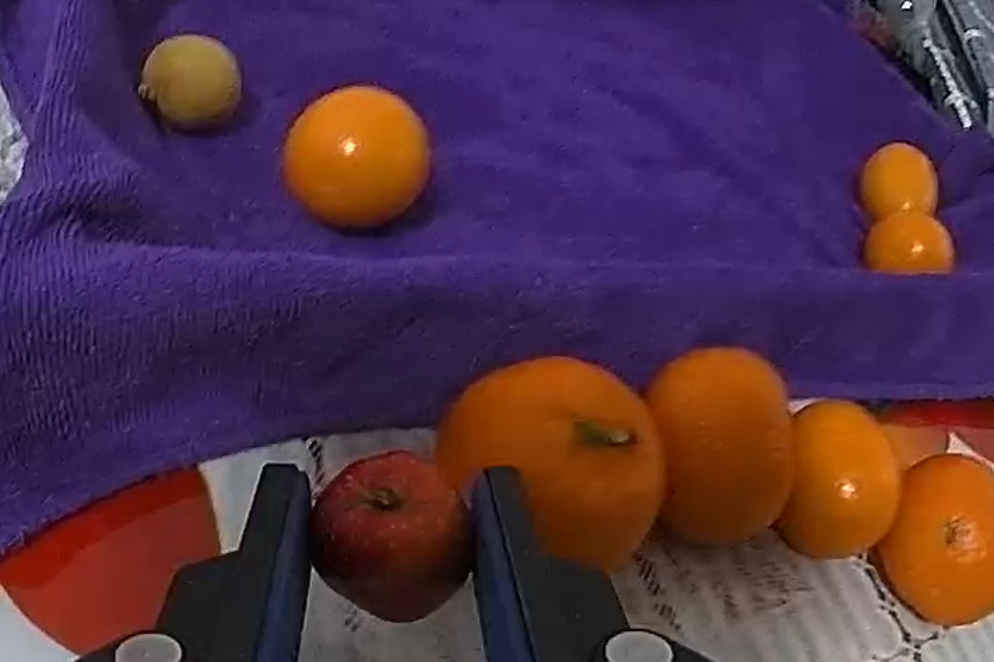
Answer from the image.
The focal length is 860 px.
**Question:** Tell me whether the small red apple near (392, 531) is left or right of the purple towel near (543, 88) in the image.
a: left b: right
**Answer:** a: left

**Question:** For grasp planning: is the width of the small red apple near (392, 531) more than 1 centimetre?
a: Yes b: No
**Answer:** a: Yes

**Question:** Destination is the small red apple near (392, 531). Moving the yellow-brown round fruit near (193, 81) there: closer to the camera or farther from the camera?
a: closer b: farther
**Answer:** a: closer

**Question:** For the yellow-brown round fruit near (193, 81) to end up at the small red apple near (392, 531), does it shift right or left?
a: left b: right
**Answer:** b: right

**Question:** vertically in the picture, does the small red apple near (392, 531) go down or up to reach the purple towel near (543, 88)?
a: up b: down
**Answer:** a: up

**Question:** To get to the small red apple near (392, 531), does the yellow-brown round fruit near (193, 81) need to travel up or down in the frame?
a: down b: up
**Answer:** a: down

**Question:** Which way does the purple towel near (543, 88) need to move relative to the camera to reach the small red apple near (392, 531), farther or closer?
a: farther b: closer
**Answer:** b: closer

